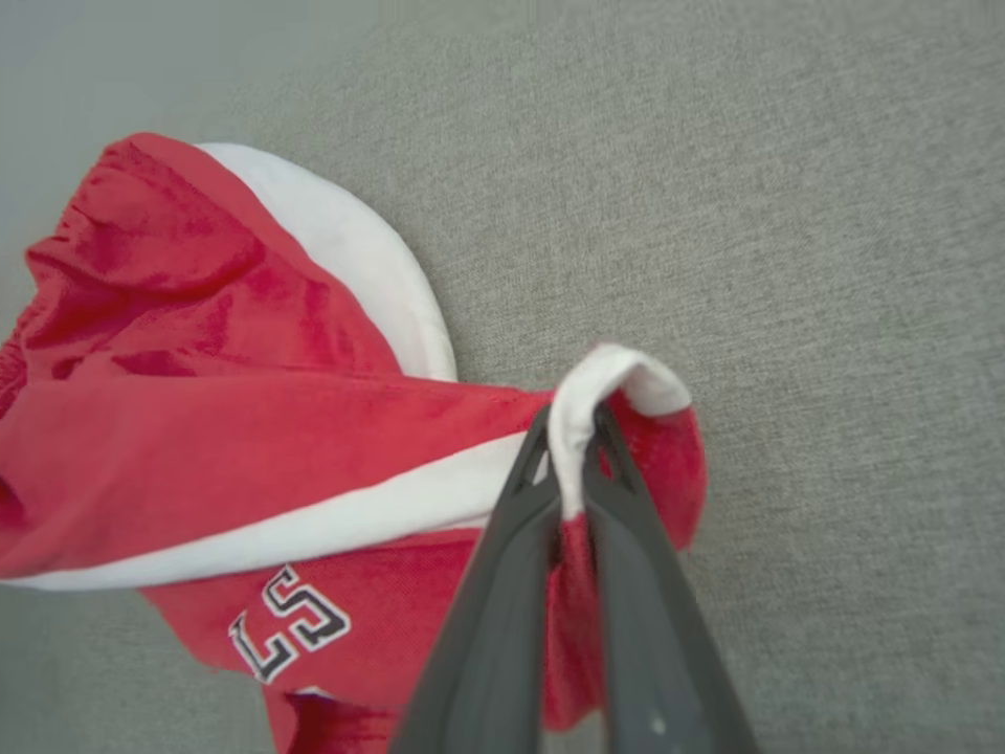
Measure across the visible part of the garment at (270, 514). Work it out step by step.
Actual size ≈ 12.4 cm
Opposite edges: (196, 657), (409, 253)
Apparent size = √((409 − 196)² + (657 − 253)²) = 457 px
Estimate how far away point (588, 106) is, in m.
0.177
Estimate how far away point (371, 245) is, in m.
0.168
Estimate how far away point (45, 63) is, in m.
0.588
